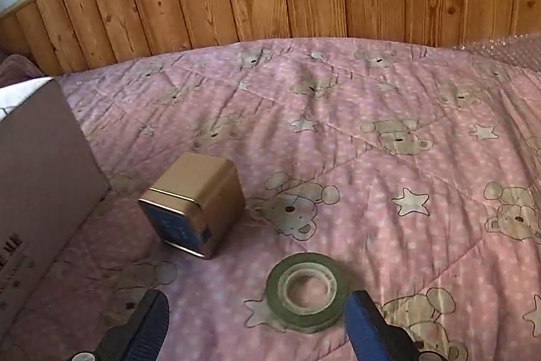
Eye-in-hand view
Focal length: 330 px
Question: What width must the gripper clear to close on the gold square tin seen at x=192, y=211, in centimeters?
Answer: 5.9 centimeters.

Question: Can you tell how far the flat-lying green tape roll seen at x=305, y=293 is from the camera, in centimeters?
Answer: 18.4 centimeters.

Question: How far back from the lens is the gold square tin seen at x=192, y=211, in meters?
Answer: 0.188 meters.

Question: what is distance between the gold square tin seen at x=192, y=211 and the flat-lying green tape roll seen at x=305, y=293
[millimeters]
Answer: 81 millimeters.

